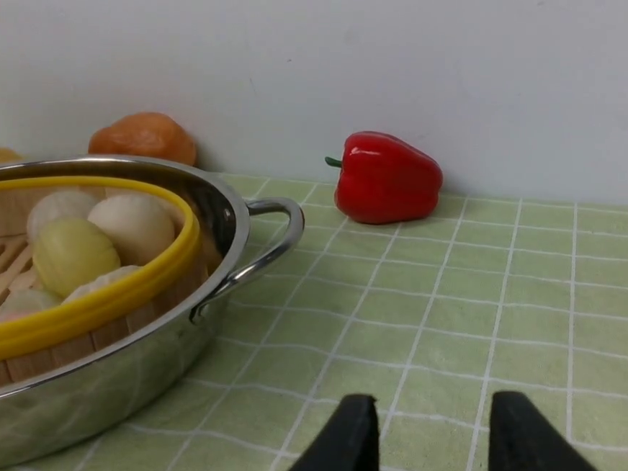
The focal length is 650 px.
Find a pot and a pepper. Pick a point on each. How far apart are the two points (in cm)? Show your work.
Pot: pixel (6, 425), depth ≈ 29.9 cm
Pepper: pixel (390, 177), depth ≈ 52.8 cm
Gap across the image ≈ 22.2 cm
Depth gap = 52.8 − 29.9 = 22.9 cm
Distance = √(gap across the image² + depth gap²) = √(22.2² + 22.9²) = 31.9 cm
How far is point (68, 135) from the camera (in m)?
0.667
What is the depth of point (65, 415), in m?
0.314
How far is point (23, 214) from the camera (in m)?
0.462
